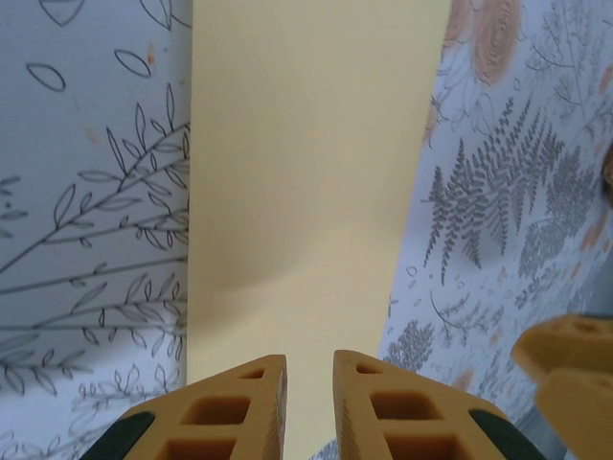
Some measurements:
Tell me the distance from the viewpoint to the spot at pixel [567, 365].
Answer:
0.150 metres
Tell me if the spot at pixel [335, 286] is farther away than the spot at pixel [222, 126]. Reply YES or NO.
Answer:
YES
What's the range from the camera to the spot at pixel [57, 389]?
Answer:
0.088 metres
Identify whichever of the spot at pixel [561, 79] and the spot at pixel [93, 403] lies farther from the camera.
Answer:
The spot at pixel [561, 79]
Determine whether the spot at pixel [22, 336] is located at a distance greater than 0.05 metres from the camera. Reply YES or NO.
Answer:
YES
